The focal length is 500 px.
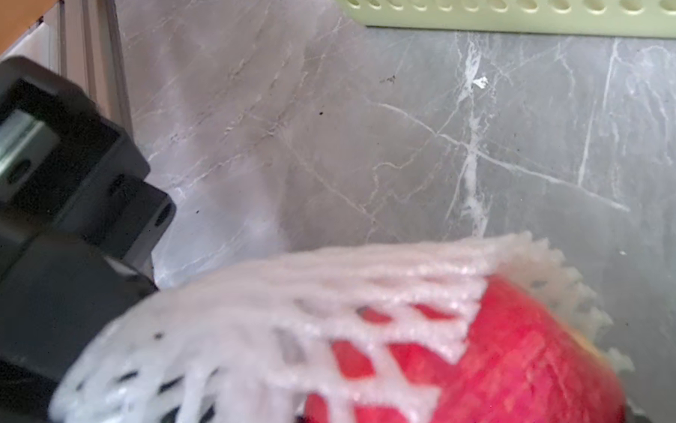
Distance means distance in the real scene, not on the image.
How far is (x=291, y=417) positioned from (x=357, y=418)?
0.011 metres

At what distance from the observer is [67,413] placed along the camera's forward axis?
0.377ft

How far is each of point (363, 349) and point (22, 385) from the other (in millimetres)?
72

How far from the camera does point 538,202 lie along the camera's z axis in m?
0.185

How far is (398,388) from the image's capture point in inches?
3.20

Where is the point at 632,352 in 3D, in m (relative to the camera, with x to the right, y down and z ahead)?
(0.093, 0.043, 0.148)

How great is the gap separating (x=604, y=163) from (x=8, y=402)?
0.574 ft

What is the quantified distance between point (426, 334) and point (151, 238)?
0.112m

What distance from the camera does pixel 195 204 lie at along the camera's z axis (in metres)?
0.319

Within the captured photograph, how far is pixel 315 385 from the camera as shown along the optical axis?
88mm

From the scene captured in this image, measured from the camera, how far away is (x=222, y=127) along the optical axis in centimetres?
33.3

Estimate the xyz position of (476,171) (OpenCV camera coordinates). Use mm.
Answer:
(59, -16, 208)

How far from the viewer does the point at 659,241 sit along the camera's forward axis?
152 millimetres

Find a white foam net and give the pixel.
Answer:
(292, 334)

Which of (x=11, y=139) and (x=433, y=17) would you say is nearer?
(x=11, y=139)

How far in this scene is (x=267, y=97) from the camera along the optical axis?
12.52 inches

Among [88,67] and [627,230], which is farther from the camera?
[88,67]

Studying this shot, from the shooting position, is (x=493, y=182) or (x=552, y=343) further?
(x=493, y=182)
